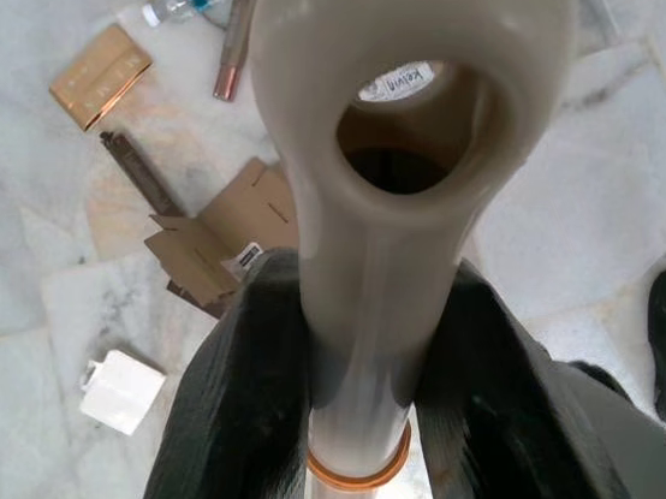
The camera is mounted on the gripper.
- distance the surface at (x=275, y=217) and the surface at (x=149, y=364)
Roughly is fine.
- Roughly 28 cm
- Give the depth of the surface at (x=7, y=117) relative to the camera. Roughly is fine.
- Roughly 70 cm
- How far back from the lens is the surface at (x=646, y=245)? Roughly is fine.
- Roughly 62 cm
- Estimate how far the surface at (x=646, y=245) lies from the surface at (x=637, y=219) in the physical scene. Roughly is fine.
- Roughly 3 cm
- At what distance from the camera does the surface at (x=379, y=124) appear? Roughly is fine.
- Roughly 6 cm
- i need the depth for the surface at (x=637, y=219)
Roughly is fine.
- Roughly 62 cm
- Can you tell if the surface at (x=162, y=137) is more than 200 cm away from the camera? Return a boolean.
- False
